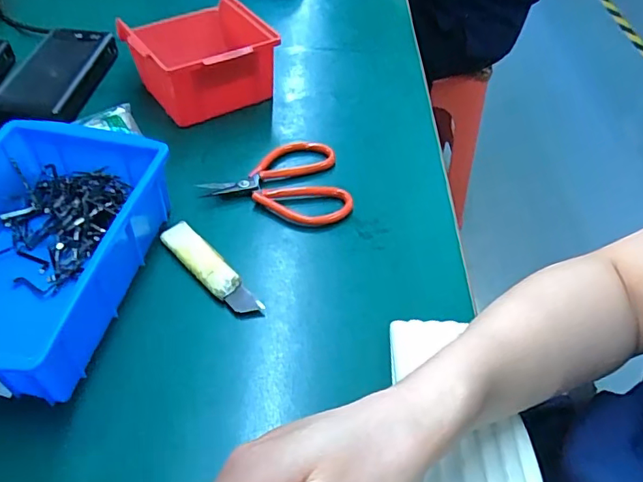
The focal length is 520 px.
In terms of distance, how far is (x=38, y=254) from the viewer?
39.3 cm

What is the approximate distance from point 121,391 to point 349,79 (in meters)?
0.41

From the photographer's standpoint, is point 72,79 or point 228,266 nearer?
point 228,266

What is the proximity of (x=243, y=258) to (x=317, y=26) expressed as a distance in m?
0.40

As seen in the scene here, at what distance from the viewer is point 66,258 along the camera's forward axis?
1.282ft

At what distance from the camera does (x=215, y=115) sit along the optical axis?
0.53 metres

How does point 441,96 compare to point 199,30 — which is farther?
point 441,96

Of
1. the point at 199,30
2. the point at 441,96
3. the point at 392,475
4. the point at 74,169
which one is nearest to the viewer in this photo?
the point at 392,475

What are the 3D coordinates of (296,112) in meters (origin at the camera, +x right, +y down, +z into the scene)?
(-0.026, -0.133, 0.542)

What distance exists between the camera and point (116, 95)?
0.54 metres

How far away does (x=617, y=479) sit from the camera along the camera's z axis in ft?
0.97

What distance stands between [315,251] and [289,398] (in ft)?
0.42

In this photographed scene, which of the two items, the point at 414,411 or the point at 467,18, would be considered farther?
the point at 467,18

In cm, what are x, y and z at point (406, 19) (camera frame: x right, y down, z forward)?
(11.9, -31.0, 73.9)

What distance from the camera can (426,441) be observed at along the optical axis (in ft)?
0.72

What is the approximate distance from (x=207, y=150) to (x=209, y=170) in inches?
1.18

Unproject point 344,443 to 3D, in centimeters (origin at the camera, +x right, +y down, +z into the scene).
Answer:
(0.9, 8.1, 20.8)

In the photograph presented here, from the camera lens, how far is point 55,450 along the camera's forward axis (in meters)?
0.30

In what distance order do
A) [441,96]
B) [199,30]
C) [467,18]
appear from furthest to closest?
[441,96]
[467,18]
[199,30]

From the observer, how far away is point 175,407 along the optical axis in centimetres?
32.4

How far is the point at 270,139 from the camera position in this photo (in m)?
0.52

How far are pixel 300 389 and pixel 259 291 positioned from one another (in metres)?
0.08

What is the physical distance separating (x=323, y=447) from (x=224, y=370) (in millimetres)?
153
